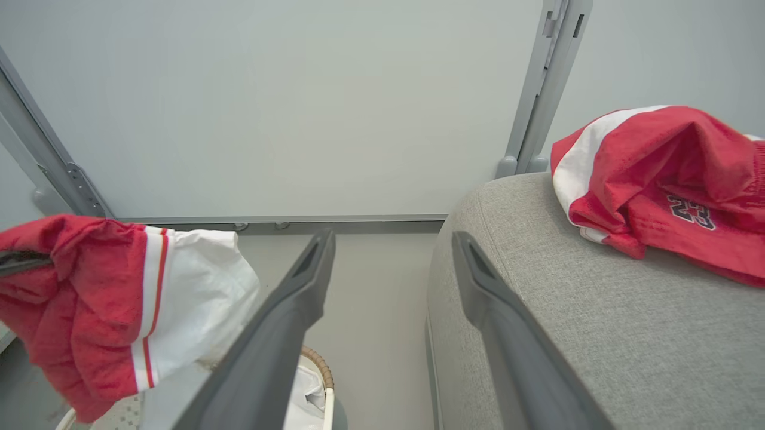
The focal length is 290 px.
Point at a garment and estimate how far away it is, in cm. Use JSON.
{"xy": [700, 180], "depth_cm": 22.0}
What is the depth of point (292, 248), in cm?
76.1
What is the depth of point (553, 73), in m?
0.543
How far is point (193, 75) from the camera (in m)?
0.533
